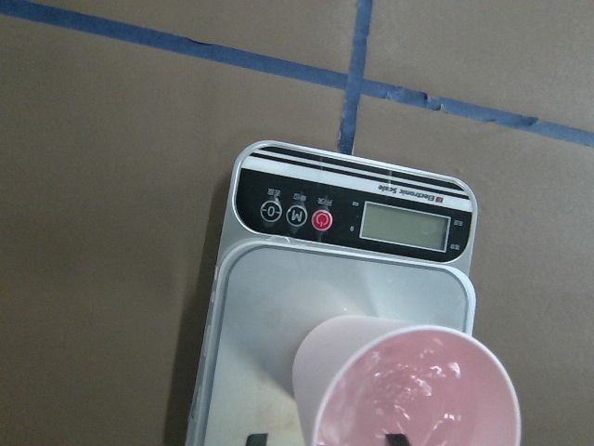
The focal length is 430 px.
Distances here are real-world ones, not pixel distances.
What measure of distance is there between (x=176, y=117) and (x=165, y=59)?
33 millimetres

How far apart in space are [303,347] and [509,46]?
0.233m

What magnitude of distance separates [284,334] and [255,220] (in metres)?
0.064

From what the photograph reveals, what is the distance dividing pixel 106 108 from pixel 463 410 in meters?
0.244

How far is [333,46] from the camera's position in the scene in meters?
0.261

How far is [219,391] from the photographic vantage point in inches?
8.97

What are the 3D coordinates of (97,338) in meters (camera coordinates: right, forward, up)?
(-0.109, 0.235, -0.062)

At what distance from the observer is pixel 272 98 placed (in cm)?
25.4

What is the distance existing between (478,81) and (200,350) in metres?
0.238

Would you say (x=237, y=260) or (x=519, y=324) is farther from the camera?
(x=519, y=324)

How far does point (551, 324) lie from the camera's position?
28.8 centimetres

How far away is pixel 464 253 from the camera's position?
25.6 centimetres

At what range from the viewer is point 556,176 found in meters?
0.289

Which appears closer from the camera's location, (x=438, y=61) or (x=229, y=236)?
(x=229, y=236)

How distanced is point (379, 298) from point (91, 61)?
0.680 ft

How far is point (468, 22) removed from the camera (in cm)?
27.8

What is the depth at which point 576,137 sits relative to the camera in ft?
0.960

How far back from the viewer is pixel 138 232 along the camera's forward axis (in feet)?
0.787

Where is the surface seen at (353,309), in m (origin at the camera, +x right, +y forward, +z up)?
(0.031, 0.243, -0.047)

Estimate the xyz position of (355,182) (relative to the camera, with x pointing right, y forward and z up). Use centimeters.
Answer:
(3.3, 24.3, 2.4)

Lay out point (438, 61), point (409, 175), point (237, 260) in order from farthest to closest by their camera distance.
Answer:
point (438, 61), point (409, 175), point (237, 260)

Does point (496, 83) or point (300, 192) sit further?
point (496, 83)

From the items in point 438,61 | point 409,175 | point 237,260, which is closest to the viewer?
point 237,260
